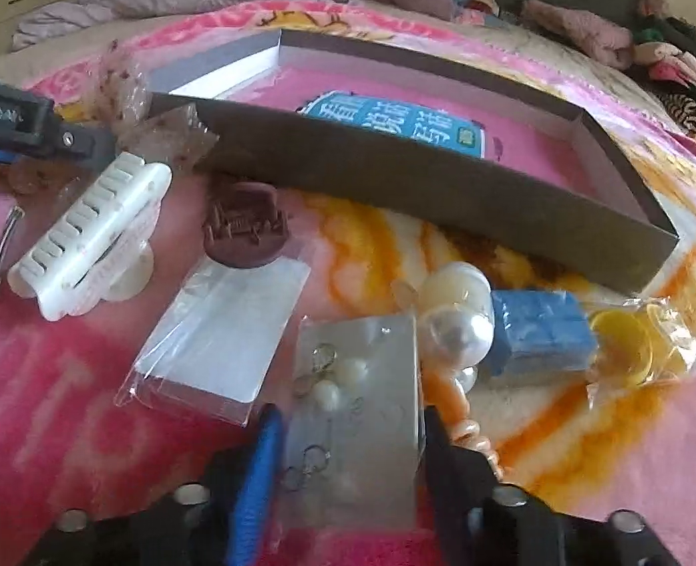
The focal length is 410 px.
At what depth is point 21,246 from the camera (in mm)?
156

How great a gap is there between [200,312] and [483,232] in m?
0.131

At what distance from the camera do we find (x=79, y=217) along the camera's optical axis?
0.129 m

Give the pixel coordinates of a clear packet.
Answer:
[220, 337]

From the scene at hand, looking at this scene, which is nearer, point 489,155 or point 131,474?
point 131,474

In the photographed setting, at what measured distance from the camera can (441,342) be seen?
0.120m

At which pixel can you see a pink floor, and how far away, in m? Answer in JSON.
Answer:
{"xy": [548, 157], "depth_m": 0.287}

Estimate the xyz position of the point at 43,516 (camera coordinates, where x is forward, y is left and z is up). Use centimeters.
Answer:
(9.0, 10.1, -7.4)

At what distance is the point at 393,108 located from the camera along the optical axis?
28.4 cm

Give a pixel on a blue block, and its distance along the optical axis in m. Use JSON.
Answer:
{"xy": [537, 331], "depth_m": 0.134}

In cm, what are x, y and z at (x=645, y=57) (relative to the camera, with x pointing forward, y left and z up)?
(113.2, -117.8, 93.9)

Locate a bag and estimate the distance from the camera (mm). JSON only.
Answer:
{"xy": [634, 344], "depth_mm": 147}

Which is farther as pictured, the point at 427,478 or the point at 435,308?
the point at 435,308

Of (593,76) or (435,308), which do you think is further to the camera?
(593,76)

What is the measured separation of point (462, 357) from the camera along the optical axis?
11.9 cm

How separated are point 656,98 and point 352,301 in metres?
1.688

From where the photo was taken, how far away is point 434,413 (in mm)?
108

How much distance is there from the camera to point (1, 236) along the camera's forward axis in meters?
0.137

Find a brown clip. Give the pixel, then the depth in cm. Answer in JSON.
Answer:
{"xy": [243, 230], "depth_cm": 13.3}

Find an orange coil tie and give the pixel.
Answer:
[460,404]

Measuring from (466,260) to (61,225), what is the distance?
171 millimetres

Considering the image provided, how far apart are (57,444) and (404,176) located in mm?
174

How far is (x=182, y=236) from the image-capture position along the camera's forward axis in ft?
0.569
